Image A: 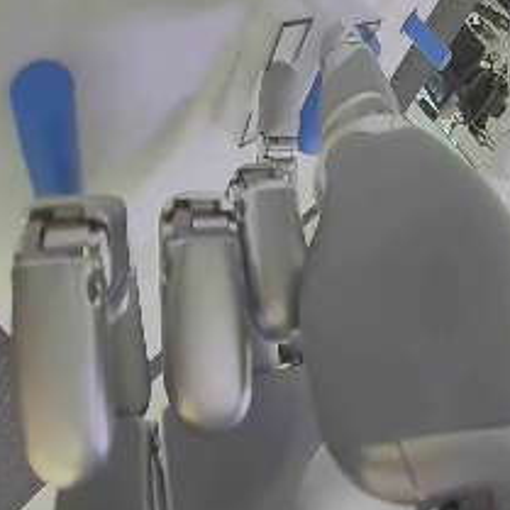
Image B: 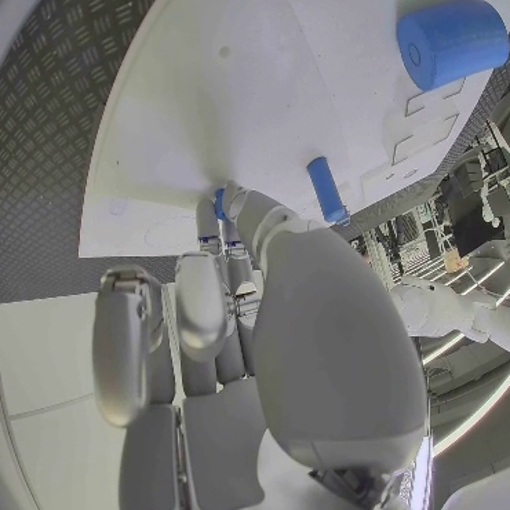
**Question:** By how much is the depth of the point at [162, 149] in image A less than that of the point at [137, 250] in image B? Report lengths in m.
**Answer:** 0.048m

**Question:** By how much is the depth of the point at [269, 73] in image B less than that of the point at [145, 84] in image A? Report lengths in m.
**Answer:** 0.029m

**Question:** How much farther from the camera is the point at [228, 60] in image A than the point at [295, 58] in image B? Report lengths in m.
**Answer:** 0.051m

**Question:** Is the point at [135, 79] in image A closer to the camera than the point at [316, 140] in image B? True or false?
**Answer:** True

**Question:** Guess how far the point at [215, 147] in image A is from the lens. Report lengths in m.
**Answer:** About 0.159m

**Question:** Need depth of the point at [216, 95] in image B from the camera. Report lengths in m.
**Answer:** About 0.073m

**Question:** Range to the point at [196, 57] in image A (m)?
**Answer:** About 0.106m

